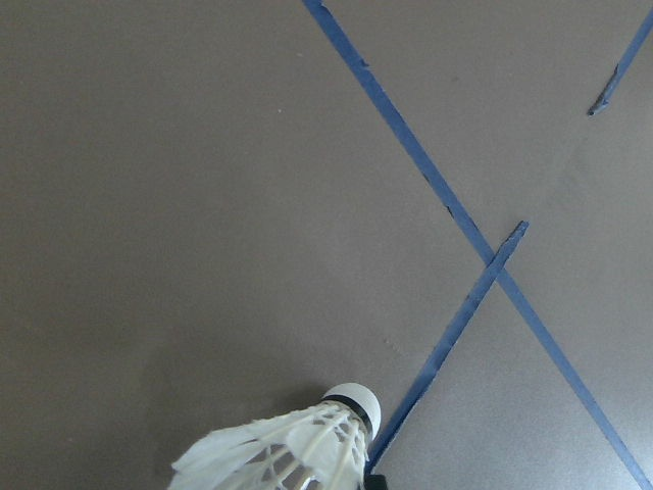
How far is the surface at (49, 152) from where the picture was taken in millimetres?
173 millimeters.
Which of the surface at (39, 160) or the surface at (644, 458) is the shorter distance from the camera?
The surface at (39, 160).
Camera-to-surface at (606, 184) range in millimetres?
367 millimeters.
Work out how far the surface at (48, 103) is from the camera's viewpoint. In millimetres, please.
173 millimeters.
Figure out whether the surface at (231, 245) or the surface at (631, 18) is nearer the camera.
The surface at (231, 245).
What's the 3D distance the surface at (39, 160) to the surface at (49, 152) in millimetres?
5 millimeters.
